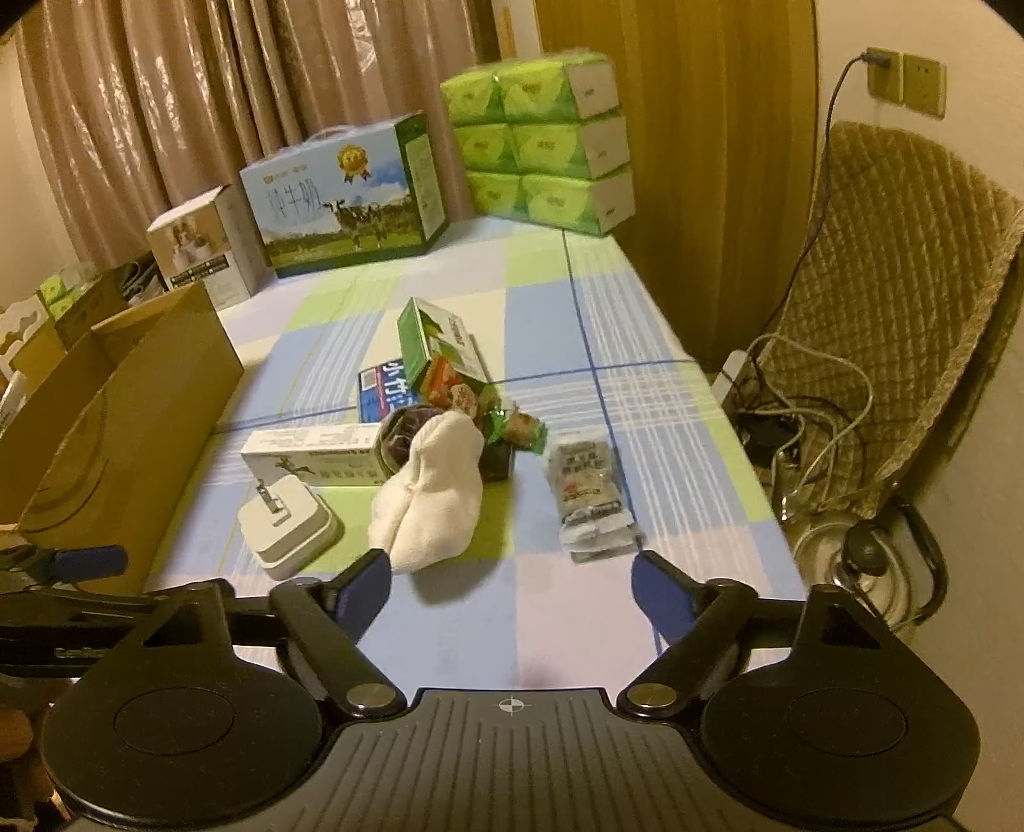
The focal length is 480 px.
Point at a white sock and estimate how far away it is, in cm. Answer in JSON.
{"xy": [432, 496], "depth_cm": 25.6}
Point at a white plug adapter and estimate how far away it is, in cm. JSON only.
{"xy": [288, 521], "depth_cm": 29.4}
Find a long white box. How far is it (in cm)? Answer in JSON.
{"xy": [317, 456], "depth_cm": 33.3}
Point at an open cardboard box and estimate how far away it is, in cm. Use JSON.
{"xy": [116, 409], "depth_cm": 28.8}
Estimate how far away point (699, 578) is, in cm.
25.4
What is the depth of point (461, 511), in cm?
26.5
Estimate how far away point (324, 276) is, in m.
0.664
